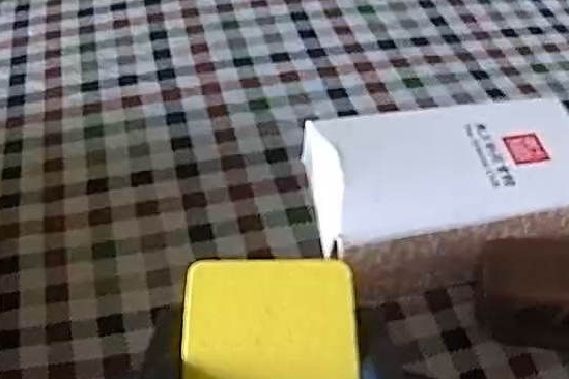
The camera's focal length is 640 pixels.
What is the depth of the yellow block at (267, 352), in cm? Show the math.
Real size ≈ 3.0 cm
Edges: (180, 354), (358, 351)
Size in the image = √((358 - 180)² + (354 - 351)²) = 178 px
Distance from the camera = focal length · real size / size in the image = 640 · 3.0 / 178 = 10.8 cm
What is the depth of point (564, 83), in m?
0.222
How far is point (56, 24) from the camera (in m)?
0.244
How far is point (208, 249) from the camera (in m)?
0.171
